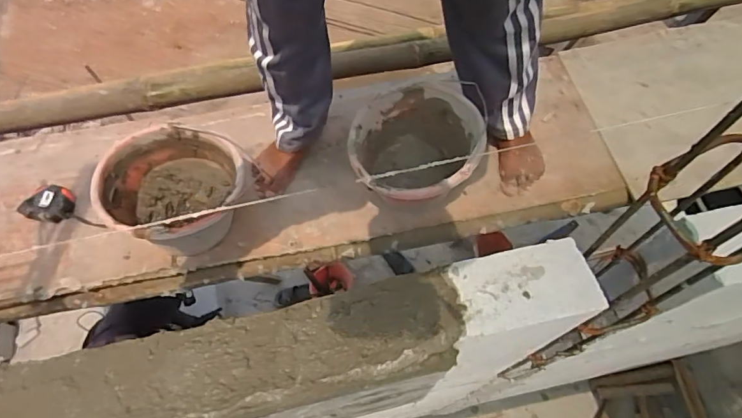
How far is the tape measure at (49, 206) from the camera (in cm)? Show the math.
Endpoints: (18, 206), (74, 212)
Physical span ~ 11.3 cm
Span in pixels = sqrt((74 - 18)**2 + (212 - 206)**2) = 56 px
Focal length ~ 470 px
Depth = focal length * physical span / span in pixels = 470 * 11.3 / 56 = 94.8 cm
